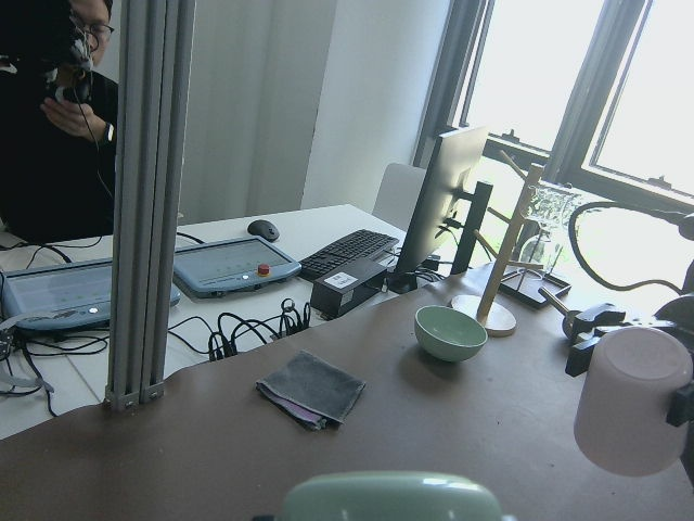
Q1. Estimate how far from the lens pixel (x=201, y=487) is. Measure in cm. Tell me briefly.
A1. It's about 60.6 centimeters away.

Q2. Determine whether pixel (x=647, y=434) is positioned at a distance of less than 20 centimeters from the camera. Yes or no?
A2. no

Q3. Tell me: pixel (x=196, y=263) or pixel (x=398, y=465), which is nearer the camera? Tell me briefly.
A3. Pixel (x=398, y=465), it seems.

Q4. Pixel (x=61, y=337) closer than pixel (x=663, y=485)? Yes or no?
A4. no

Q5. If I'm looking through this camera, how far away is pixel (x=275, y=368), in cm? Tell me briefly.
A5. Around 90.1 centimeters.

